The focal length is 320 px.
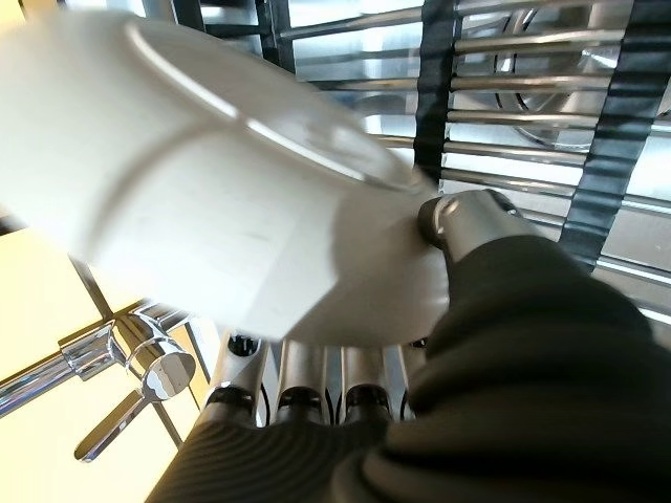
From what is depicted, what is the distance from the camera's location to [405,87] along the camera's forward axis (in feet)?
0.690

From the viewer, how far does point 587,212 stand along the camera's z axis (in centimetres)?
17.1

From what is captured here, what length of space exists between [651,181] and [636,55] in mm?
58

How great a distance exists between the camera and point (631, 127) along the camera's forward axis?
5.78 inches

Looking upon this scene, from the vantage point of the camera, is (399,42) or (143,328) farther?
(143,328)

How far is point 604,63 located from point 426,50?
0.288 feet

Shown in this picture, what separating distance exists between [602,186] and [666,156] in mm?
26

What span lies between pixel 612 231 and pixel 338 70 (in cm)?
19.5

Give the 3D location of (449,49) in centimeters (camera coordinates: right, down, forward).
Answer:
(6.5, -11.7, 18.2)

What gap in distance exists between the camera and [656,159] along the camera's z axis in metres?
0.147

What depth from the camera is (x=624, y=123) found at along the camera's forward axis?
0.485 feet

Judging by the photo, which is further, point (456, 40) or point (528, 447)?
point (456, 40)

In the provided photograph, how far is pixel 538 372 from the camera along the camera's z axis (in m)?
0.046

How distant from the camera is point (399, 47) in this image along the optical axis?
0.660 ft

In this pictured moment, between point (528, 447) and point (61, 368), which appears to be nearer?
point (528, 447)

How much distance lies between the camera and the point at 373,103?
0.227 meters

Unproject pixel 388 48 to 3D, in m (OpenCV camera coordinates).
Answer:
(0.035, -0.133, 0.206)
